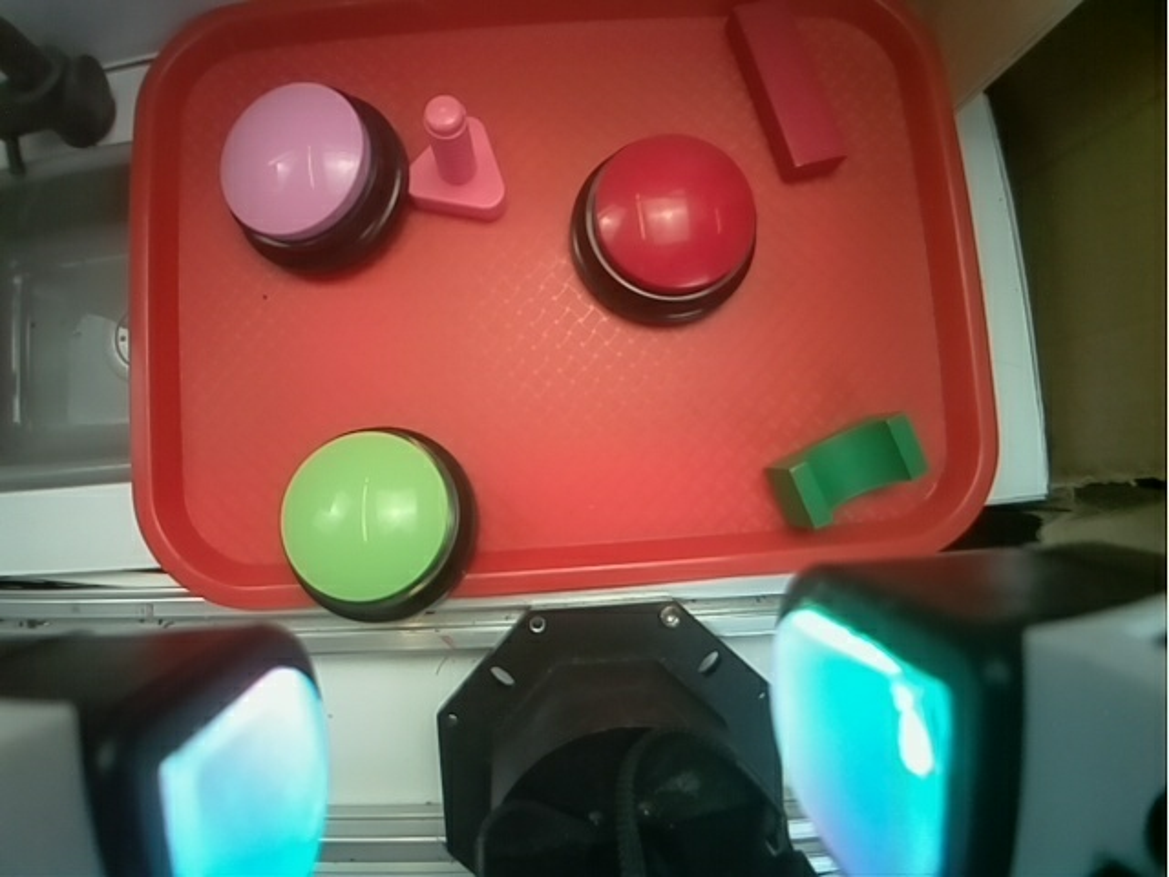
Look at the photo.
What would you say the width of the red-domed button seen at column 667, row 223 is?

2.9 in.

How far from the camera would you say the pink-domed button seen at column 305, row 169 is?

10.0 in.

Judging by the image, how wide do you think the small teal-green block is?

1.3 in.

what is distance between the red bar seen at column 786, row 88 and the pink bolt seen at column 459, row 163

6.6 in.

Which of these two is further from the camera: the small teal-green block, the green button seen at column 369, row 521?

The small teal-green block.

